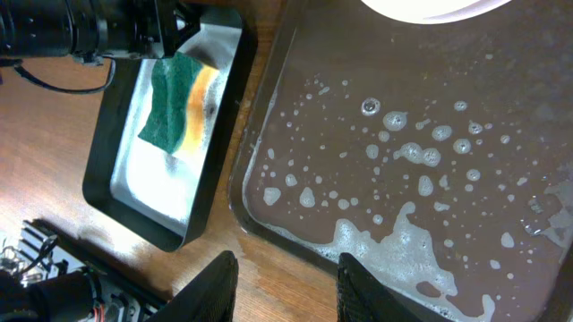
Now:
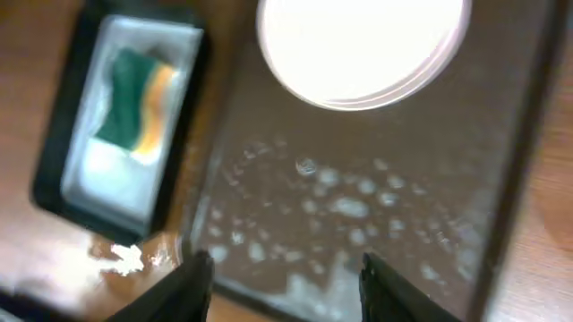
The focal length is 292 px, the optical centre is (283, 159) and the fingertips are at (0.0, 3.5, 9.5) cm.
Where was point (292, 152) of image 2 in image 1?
[355, 91]
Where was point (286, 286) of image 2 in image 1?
[338, 235]
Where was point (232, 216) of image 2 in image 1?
[285, 159]
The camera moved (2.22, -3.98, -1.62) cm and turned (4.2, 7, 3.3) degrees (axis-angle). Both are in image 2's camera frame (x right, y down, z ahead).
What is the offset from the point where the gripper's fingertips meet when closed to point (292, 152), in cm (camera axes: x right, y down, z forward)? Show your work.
In image 1: (355, 91)
Lens distortion: small
Without the rotation = (355, 91) rotated by (-4.2, -7, -3.3) degrees = (314, 112)
Shift in y = 112 - 152 = -40 px
Pixels from centre = 112 - 159 = -47 px
Depth = (focal length * move down - pixels from centre * move ahead) / shift = (292 * (-3.98) - (-47) * (-1.62)) / (-40) = (-1162.16 - 76.14) / (-40) = -1238.3 / (-40) = 31.0 cm
Right of the camera = (x - centre x) * depth / focal length = (292 - 283) * 31.0 / 292 = 1.0 cm
Down from the camera = (y - centre y) * depth / focal length = (152 - 159) * 31.0 / 292 = -0.7 cm
Offset = (right, down, depth) - fingertips = (1.0, -0.7, 31.0) - (0.0, 3.5, 9.5) = (1.0, -4.2, 21.5) cm
Between the fingers? no
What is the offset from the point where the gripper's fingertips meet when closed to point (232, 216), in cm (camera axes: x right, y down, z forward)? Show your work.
In image 1: (285, 159)
Lens distortion: small
Without the rotation = (285, 159) rotated by (-4.2, -7, -3.3) degrees = (250, 181)
Shift in y = 181 - 216 = -35 px
Pixels from centre = 181 - 159 = 22 px
Depth = (focal length * move down - pixels from centre * move ahead) / shift = (292 * (-3.98) - 22 * (-1.62)) / (-35) = (-1162.16 - (-35.64)) / (-35) = -1126.52 / (-35) = 32.2 cm
Right of the camera = (x - centre x) * depth / focal length = (232 - 283) * 32.2 / 292 = -5.6 cm
Down from the camera = (y - centre y) * depth / focal length = (216 - 159) * 32.2 / 292 = 6.3 cm
Offset = (right, down, depth) - fingertips = (-5.6, 6.3, 32.2) - (0.0, 3.5, 9.5) = (-5.6, 2.8, 22.7) cm
Between the fingers? no
